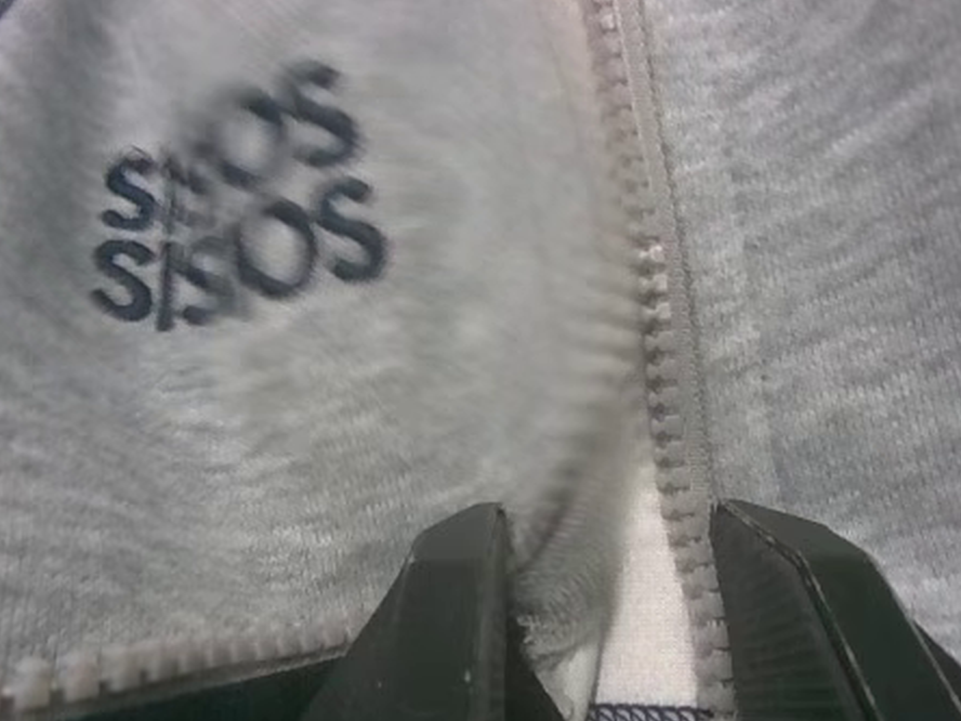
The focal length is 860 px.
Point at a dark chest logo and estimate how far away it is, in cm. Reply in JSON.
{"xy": [211, 237], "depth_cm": 10.3}
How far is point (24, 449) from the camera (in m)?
0.084
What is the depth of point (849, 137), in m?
0.094
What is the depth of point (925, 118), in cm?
8.8
